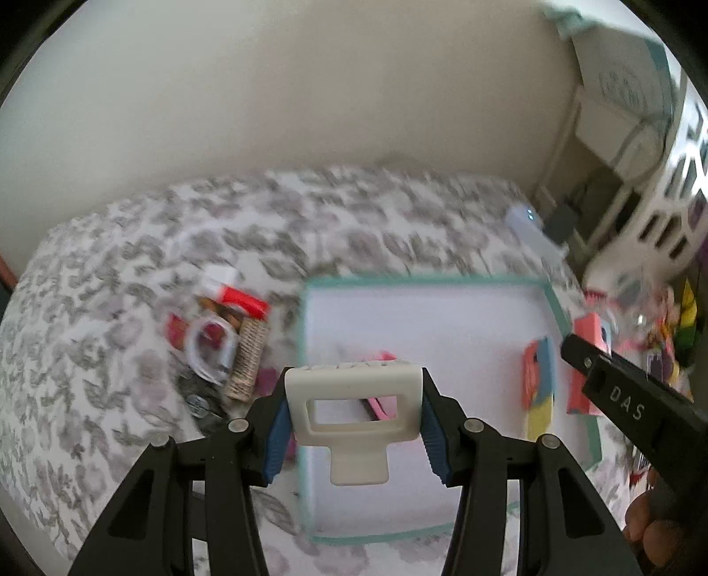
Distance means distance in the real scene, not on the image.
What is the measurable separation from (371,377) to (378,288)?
0.189m

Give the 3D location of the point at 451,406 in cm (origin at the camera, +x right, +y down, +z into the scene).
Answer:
(3.5, 3.6, 8.7)

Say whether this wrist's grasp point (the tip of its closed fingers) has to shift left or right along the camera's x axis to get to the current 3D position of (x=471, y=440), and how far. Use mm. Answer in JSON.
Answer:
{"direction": "right", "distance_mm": 36}

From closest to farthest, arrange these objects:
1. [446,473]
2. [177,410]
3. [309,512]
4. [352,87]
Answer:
[446,473], [309,512], [177,410], [352,87]

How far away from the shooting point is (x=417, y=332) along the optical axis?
26.7 cm

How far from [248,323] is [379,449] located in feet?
0.642

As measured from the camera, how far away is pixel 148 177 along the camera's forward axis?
1.370 ft

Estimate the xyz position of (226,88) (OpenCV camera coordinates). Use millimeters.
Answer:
(-218, -374, 321)

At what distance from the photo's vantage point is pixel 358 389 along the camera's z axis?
0.095 m

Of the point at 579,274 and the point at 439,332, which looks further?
the point at 579,274

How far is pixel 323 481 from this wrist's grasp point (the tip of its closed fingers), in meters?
0.127

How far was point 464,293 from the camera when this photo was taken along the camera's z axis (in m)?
0.290

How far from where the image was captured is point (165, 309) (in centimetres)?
27.2

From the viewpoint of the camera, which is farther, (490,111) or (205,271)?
(490,111)

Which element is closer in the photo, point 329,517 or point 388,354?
point 329,517

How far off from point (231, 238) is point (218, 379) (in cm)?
20.1

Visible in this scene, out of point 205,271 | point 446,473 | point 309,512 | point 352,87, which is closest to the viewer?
point 446,473

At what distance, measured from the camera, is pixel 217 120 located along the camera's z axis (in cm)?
36.6

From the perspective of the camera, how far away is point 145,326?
258 mm

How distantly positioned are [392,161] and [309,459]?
49.1cm

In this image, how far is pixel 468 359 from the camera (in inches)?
9.89

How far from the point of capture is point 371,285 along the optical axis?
274 mm

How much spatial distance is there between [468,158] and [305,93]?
1.100ft

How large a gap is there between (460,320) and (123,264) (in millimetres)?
486

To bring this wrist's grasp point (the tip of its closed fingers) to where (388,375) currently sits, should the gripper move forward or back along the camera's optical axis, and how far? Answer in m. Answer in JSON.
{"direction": "back", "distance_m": 0.035}

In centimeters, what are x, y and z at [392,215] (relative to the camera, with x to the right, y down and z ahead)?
(5.6, -12.6, 36.8)

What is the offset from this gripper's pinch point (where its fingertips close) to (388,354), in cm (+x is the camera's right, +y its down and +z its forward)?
(3.2, 0.9, 10.9)
